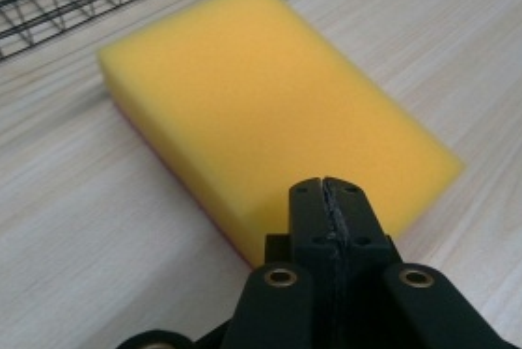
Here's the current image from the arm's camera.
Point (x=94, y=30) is 0 centimetres above the table.
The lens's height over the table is 14 centimetres.
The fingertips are 3 centimetres off the table.
